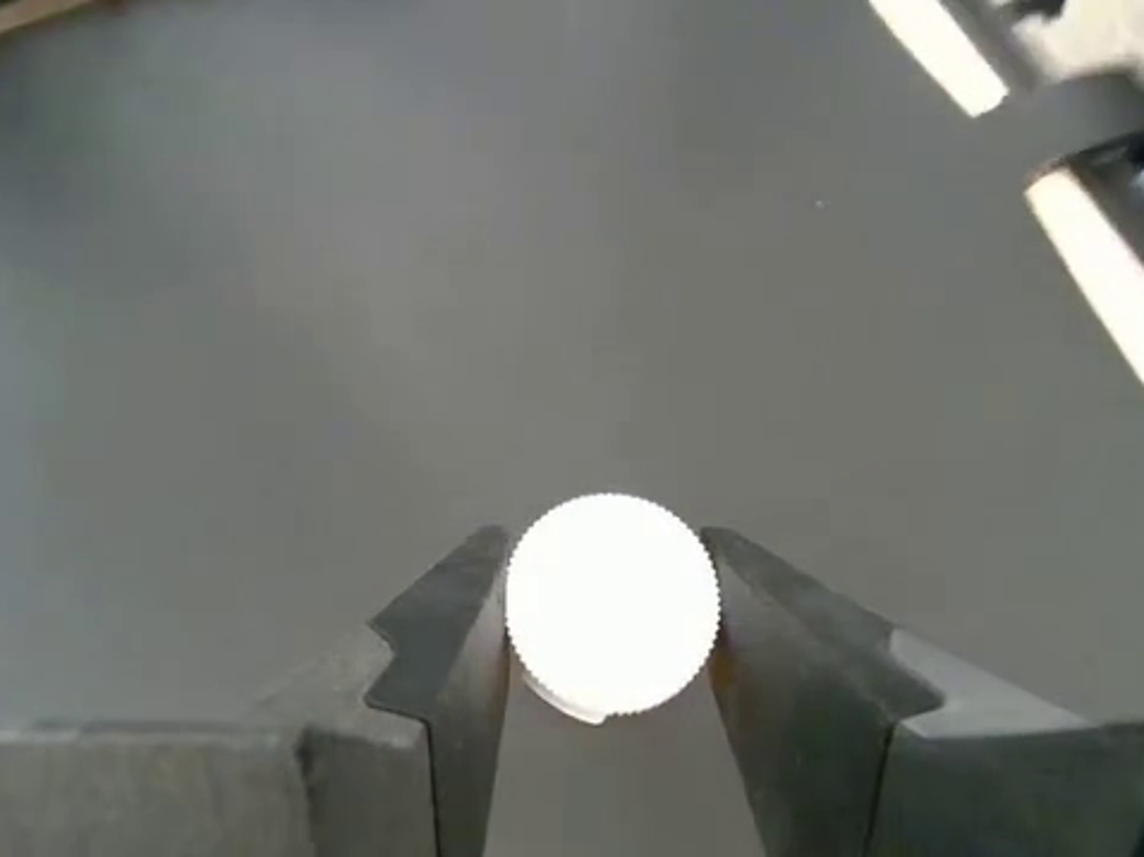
Quick check: width of the white cap?
(1) 1.2 centimetres (2) 4.8 centimetres (3) 2.4 centimetres
=> 3
